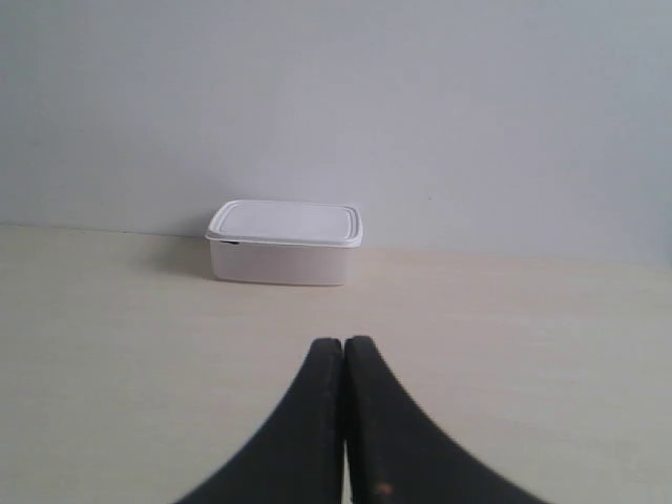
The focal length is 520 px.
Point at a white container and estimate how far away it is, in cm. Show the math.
Position in the image: (265, 242)
Edge pixels: (208, 238), (358, 246)
Apparent span = √((358 − 208)² + (246 − 238)²) = 150 px
Physical span ≈ 17.6 cm
Distance from the camera = focal length × physical span / apparent span = 520 × 17.6 / 150 = 61.0 cm
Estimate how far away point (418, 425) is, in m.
0.079
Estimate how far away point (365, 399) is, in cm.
8.8
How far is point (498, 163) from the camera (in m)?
0.685
